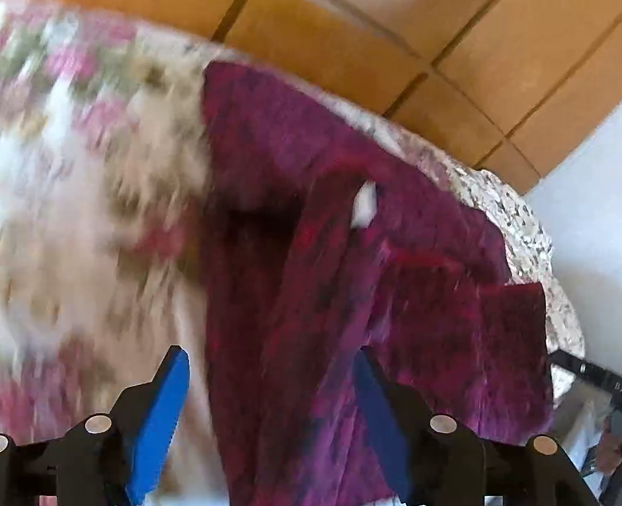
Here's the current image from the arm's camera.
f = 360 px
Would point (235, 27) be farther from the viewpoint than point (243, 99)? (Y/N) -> Y
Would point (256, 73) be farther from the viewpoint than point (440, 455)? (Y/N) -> Y
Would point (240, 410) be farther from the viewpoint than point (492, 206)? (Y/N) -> N
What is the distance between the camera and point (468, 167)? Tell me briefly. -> Point (468, 167) appears at a camera distance of 96.4 cm.
